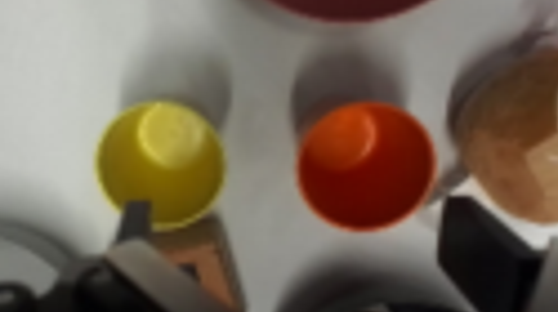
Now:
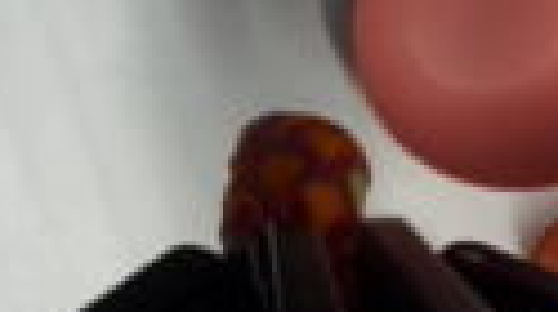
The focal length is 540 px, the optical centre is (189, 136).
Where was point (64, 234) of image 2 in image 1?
out of view
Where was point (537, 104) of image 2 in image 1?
out of view
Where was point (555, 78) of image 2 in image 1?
out of view
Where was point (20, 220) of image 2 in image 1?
out of view
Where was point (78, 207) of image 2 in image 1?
out of view
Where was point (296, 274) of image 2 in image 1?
on the gripper
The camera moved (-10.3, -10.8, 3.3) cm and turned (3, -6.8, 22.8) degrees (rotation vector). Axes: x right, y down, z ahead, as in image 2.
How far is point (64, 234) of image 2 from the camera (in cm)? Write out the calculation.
Same point in image 1: out of view, so can't triangulate
Estimated depth ≈ 37.3 cm
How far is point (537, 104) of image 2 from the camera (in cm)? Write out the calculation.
Same point in image 1: out of view, so can't triangulate
Estimated depth ≈ 31.4 cm
